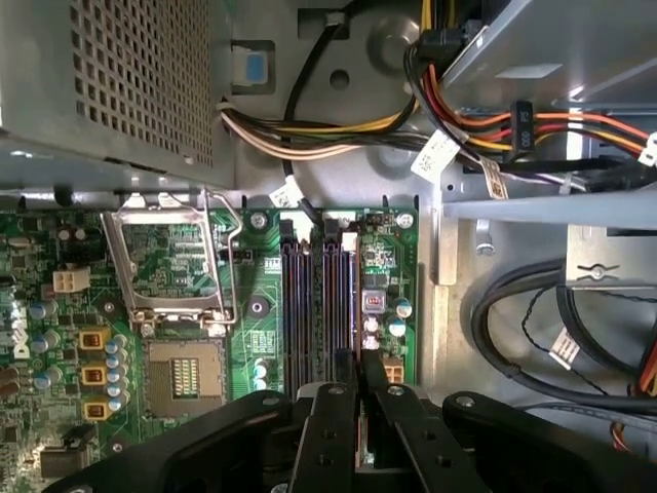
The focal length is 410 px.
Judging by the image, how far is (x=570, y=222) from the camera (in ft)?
0.316

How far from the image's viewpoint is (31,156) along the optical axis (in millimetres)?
71

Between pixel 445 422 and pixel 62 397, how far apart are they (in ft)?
0.659

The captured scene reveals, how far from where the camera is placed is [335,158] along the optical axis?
0.206 metres

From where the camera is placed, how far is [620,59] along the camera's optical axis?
129 mm

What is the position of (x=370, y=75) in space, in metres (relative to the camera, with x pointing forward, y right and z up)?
(0.203, 0.020, 0.088)

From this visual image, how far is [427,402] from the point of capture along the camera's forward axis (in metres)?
0.116

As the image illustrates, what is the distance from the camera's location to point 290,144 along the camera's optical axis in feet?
0.626

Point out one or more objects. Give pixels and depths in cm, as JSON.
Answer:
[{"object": "open processor socket", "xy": [180, 267], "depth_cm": 20.2}]

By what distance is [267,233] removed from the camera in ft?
0.658

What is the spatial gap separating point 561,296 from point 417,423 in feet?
0.438

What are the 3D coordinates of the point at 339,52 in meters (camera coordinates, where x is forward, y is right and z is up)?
(0.201, 0.005, 0.099)

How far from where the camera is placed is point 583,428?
218 mm

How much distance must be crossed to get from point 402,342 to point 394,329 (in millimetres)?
13

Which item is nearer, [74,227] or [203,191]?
[203,191]

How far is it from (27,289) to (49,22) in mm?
180

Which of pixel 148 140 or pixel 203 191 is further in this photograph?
pixel 203 191

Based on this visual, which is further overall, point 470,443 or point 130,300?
point 130,300
